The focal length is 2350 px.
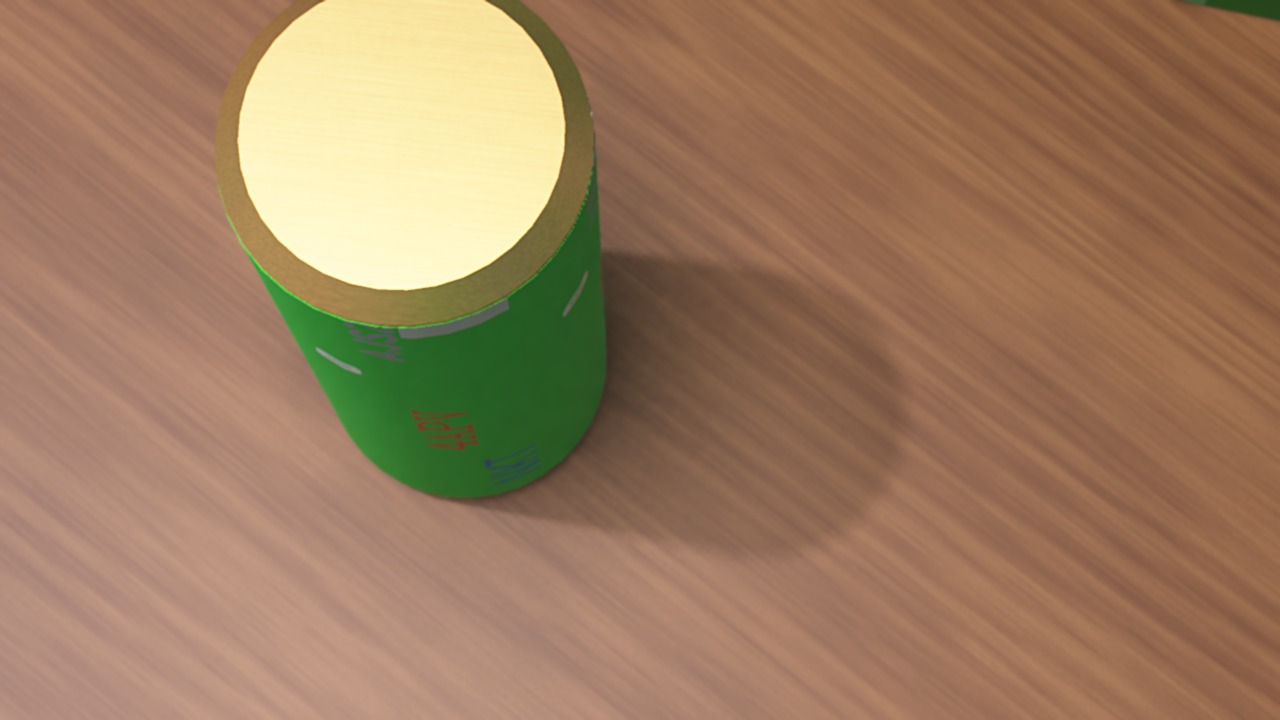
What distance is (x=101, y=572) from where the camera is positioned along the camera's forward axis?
44.5 cm

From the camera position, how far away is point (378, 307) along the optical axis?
32.1cm

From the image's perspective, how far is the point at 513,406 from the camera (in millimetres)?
383

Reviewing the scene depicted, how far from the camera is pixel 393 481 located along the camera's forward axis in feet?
1.473

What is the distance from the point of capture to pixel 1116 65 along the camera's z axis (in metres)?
0.470

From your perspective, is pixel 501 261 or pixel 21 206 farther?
pixel 21 206

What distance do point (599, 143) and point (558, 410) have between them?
0.257 ft

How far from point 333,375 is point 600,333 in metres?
0.058

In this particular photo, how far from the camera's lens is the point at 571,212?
1.067ft

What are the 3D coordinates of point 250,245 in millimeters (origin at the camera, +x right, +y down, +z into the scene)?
(-54, -16, 324)

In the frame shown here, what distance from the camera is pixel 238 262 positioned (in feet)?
1.508

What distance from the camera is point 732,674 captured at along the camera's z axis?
440mm

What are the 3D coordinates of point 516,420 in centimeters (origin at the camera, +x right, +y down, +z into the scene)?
(-2.1, 1.0, 39.3)

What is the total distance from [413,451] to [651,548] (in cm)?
6.1

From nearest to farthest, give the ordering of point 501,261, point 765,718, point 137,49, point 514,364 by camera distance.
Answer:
point 501,261 → point 514,364 → point 765,718 → point 137,49

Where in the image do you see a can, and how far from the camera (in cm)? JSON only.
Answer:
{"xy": [426, 228], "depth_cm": 32.1}

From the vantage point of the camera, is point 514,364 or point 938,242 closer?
point 514,364

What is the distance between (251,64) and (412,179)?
0.029 m
